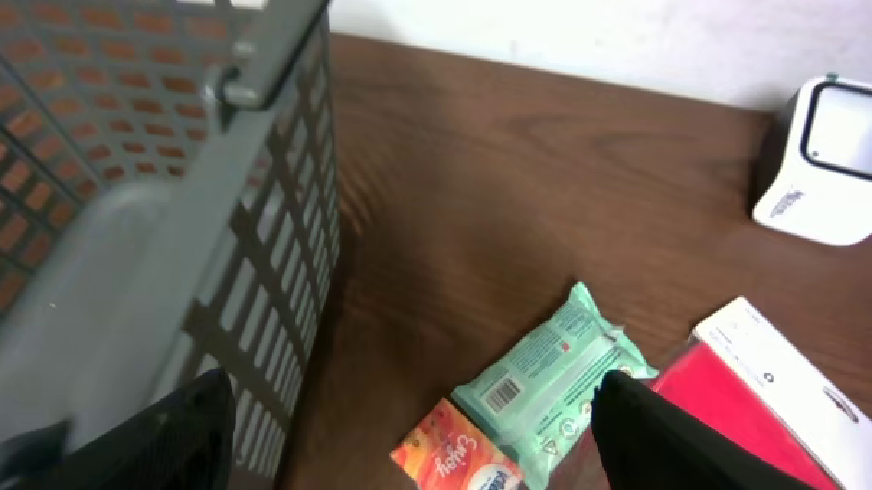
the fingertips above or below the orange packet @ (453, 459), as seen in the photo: above
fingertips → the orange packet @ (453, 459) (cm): 24.2
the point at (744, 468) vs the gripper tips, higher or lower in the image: lower
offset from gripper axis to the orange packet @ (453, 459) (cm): 2.6 right; 19.7 down
